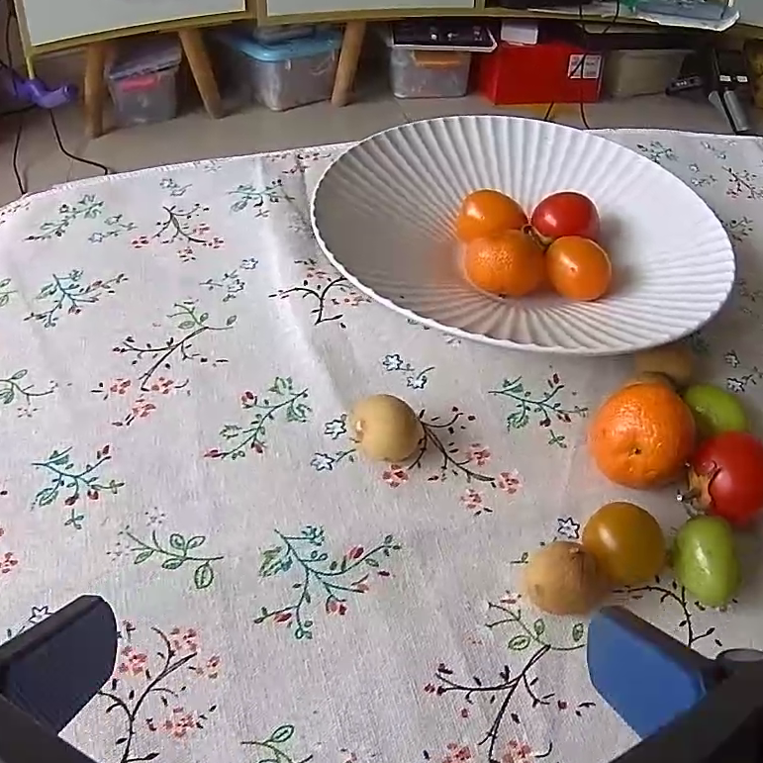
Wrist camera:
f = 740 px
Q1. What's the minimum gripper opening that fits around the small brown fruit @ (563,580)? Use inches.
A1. 1.0 inches

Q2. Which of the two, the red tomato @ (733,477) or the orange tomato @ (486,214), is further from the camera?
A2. the orange tomato

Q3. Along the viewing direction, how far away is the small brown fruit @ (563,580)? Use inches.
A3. 9.2 inches

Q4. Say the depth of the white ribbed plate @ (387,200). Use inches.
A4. 14.6 inches

